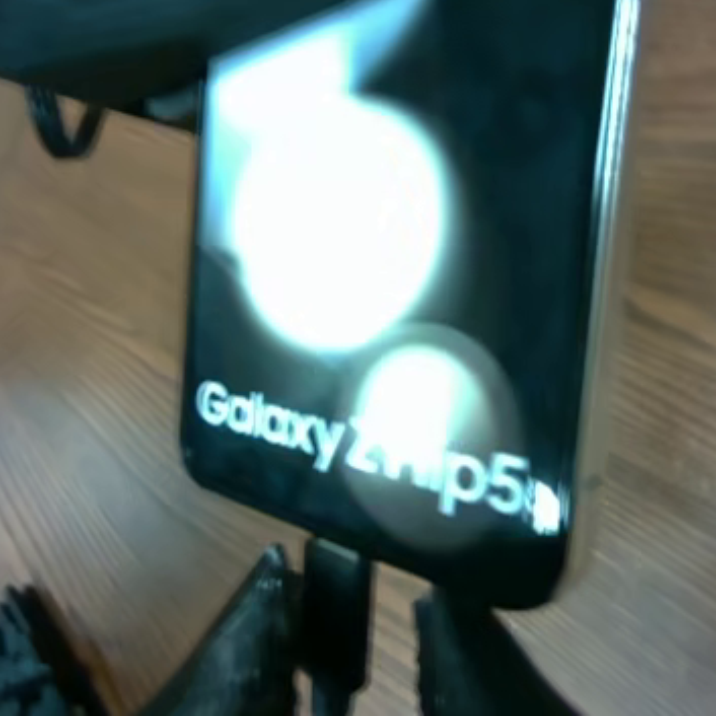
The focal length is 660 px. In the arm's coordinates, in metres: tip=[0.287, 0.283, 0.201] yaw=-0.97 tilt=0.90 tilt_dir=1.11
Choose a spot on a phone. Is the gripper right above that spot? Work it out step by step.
Phone: pixel (410, 240)
Spot straight below the gripper: (374, 589)
Offset right in the image ≈ 0.018 m
Offset up in the image ≈ 0.041 m
Image right, in the arm's axes = (cos(yaw), sin(yaw)) = (cos(-0.97), sin(-0.97)) = (0.565, -0.825)
Image up, in the arm's axes = (-sin(yaw), cos(yaw)) = (0.825, 0.565)
Move = offset right · image right + offset up · image up = 0.018 · (0.565, -0.825) + 0.041 · (0.825, 0.565) = (0.044, 0.008) m
Goal = tip + move = (0.287, 0.283) + (0.044, 0.008) = (0.331, 0.291) m
Distance to move = √(0.044² + 0.008²) = 0.045 m
Lined up (within 0.02 m)? 0.045 ≥ 0.02, so no
